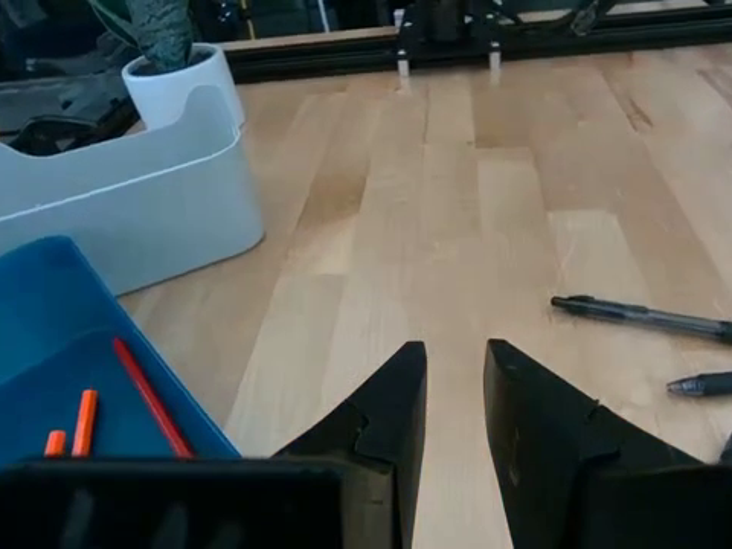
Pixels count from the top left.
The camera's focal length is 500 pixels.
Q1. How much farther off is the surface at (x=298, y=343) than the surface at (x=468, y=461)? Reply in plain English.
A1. From the viewpoint, the surface at (x=298, y=343) is farther than the surface at (x=468, y=461) by approximately 0.072 m.

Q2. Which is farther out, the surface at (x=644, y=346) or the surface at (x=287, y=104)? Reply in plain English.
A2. From the camera's viewpoint, the farther of the surface at (x=644, y=346) and the surface at (x=287, y=104) is the surface at (x=287, y=104).

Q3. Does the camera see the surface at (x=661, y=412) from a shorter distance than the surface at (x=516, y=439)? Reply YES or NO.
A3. NO

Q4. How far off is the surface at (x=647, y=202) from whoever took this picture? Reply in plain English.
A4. The surface at (x=647, y=202) has a depth from the camera of 0.340 m.

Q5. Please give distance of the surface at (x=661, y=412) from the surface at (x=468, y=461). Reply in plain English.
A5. The distance of the surface at (x=661, y=412) from the surface at (x=468, y=461) is about 0.096 m.

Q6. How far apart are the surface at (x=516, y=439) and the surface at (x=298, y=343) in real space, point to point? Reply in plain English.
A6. From the surface at (x=516, y=439) to the surface at (x=298, y=343) it is 0.228 m.

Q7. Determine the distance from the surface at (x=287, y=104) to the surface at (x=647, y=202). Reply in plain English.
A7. Going straight from the surface at (x=287, y=104) to the surface at (x=647, y=202) covers 0.395 m.

